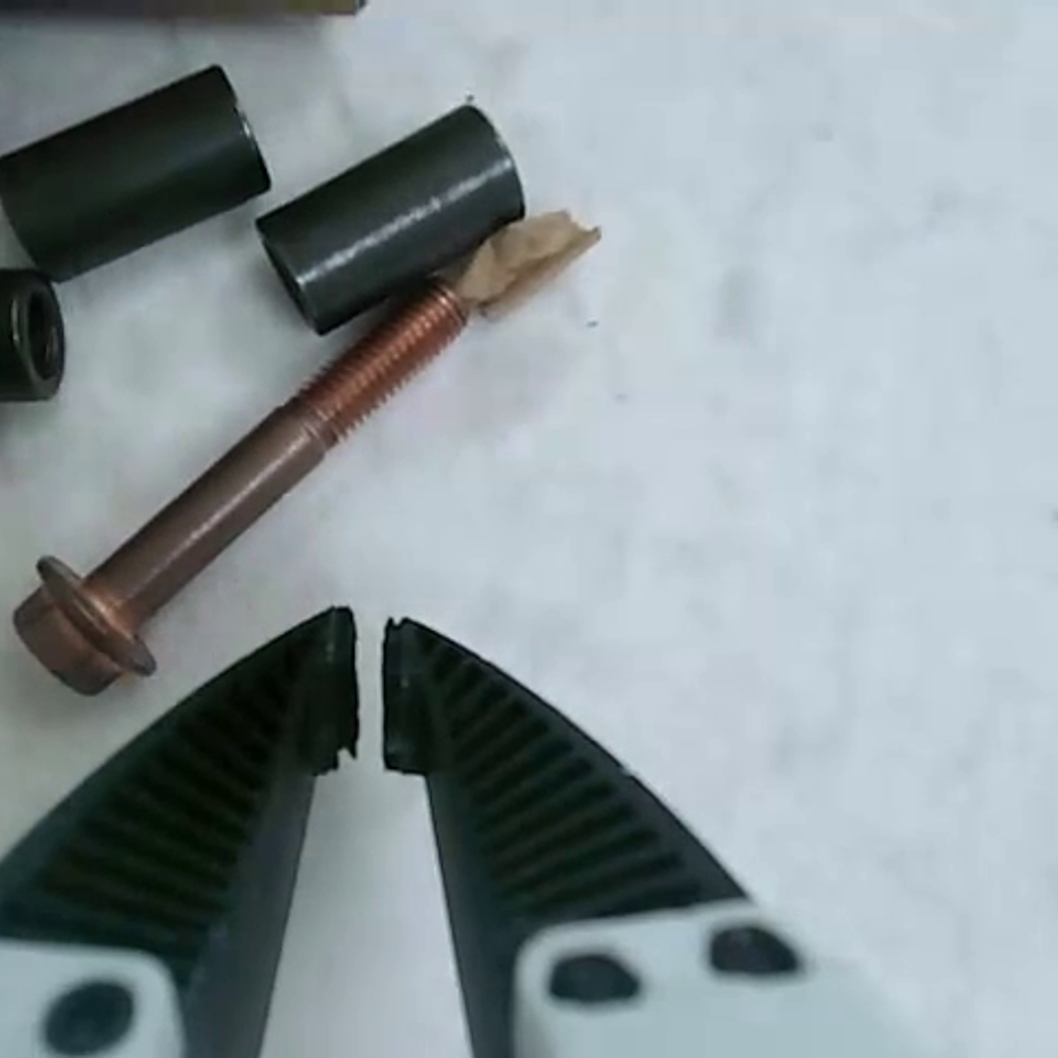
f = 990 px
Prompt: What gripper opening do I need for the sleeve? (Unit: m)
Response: 0.018 m

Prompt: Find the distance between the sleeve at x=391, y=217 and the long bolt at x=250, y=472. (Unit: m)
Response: 0.040 m

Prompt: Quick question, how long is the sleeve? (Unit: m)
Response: 0.036 m

